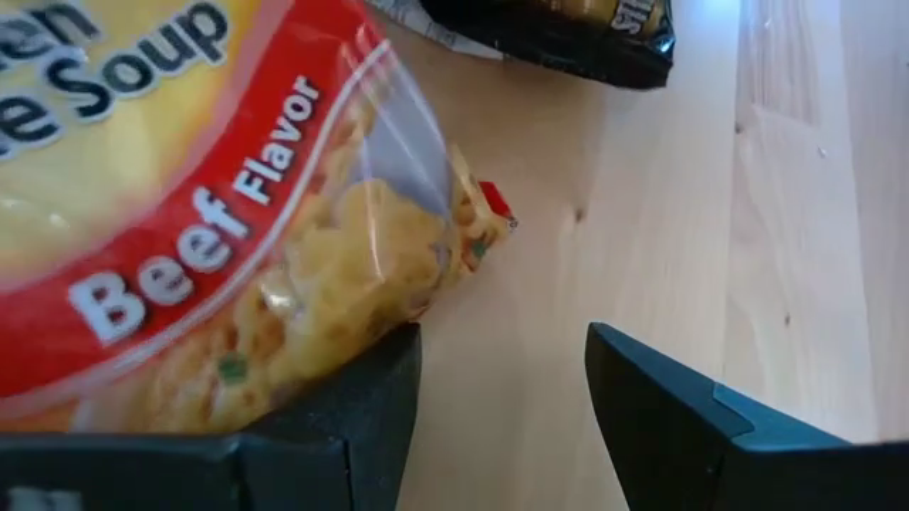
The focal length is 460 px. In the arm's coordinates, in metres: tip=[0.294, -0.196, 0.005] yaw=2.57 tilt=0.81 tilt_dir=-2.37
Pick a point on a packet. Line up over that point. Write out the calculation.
Packet: pixel (213, 243)
Where the gripper would land: (491, 348)
Gap right in the image ≈ -0.057 m
Gap up in the image ≈ 0.003 m
Image right, in the arm's axes = (cos(yaw), sin(yaw)) = (cos(2.57), sin(2.57)) = (-0.841, 0.541)
Image up, in the arm's axes = (-sin(yaw), cos(yaw)) = (-0.541, -0.841)
Move = gap right × image right + gap up × image up = -0.057 × (-0.841, 0.541) + 0.003 × (-0.541, -0.841) = (0.046, -0.033) m
Target = tip + move = (0.294, -0.196) + (0.046, -0.033) = (0.340, -0.229) m
Distance to move = √(0.046² + (-0.033)²) = 0.057 m
Lined up already (within 0.02 m)? 0.057 ≥ 0.02, so no
